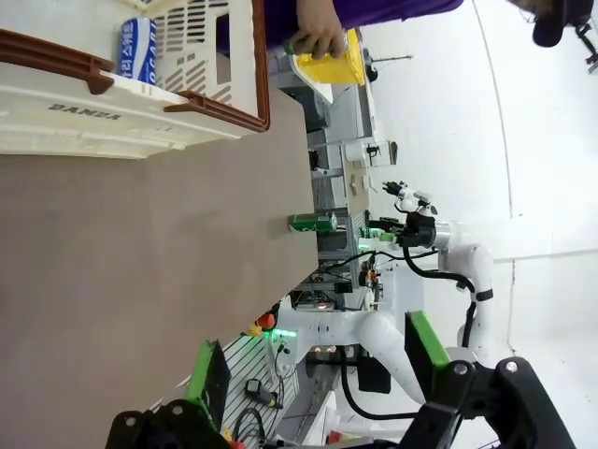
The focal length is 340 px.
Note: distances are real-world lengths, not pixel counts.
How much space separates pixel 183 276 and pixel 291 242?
495 mm

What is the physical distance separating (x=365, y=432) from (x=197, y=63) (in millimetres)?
1227

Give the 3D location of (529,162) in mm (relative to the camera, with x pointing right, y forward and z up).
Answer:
(3205, 4005, 1137)

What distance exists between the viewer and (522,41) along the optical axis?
12.363 ft

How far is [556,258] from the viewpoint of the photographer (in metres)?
3.96

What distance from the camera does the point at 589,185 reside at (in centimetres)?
362.7

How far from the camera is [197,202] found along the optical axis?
55.7 cm

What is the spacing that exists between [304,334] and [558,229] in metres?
4.65

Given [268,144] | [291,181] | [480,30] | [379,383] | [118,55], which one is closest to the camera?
[118,55]

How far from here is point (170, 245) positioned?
0.49m

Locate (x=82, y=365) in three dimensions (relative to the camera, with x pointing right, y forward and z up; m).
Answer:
(-0.261, 0.316, -0.144)

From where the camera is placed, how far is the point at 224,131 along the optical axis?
1.105 ft

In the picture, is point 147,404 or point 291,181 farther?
point 291,181

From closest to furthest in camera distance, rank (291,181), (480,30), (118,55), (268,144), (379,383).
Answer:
(118,55) → (268,144) → (291,181) → (379,383) → (480,30)

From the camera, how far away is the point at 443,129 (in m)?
4.48

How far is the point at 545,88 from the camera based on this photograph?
12.319ft

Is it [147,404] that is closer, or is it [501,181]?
[147,404]

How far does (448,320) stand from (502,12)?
4.97 metres

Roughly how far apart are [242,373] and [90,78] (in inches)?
35.42

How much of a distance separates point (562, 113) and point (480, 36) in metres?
1.72

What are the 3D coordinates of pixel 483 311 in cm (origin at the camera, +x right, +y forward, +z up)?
(48.2, 81.4, -19.0)

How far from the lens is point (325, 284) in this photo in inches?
128.62

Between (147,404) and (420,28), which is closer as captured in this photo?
(147,404)
